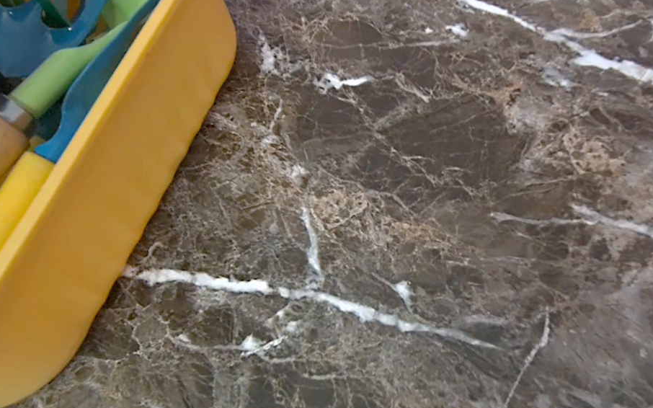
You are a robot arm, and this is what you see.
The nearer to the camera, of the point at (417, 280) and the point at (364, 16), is the point at (417, 280).
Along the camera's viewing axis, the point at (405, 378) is 20 cm out.
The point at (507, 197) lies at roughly 22 cm from the camera.
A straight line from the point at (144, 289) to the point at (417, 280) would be 13 cm long.
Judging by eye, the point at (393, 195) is 24 cm from the camera.
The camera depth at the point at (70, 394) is 24 cm.
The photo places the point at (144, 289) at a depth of 25 cm.
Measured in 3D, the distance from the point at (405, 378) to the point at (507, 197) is 9 cm.
